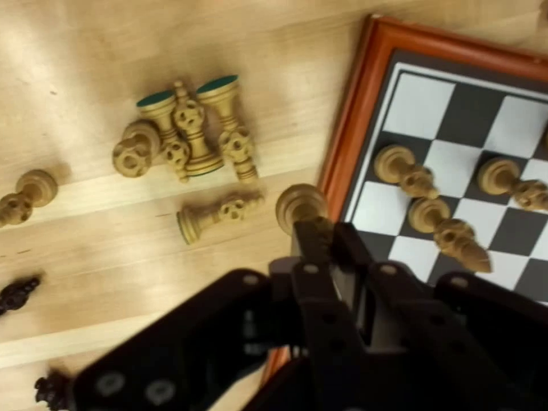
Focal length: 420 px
Input: Is it the point at (415, 242) or the point at (436, 345) that's farther from the camera?
Output: the point at (415, 242)
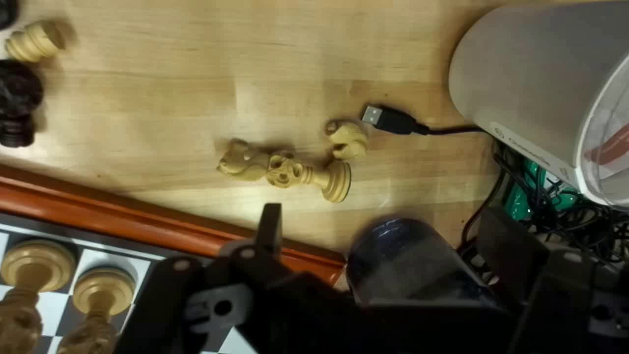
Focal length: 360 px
Input: Is it the black USB plug @ (395, 121) or the white tumbler @ (520, 83) that's farther from the camera?
Output: the black USB plug
